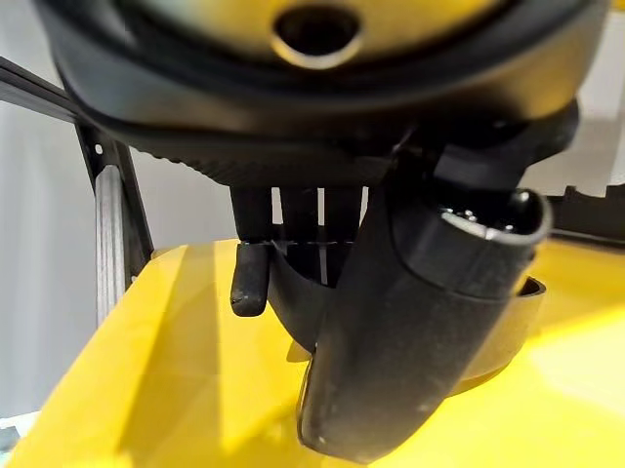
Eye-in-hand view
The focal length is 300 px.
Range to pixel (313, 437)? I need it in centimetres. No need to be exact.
It's 9 cm away.
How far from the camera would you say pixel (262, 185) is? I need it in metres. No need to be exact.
0.09 m or so.
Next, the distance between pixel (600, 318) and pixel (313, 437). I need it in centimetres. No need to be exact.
It comes to 20 cm.
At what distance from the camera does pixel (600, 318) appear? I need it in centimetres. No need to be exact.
I'd estimate 18 cm.
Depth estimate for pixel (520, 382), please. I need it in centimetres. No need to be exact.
Its depth is about 14 cm.
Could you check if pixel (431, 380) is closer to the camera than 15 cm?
Yep.
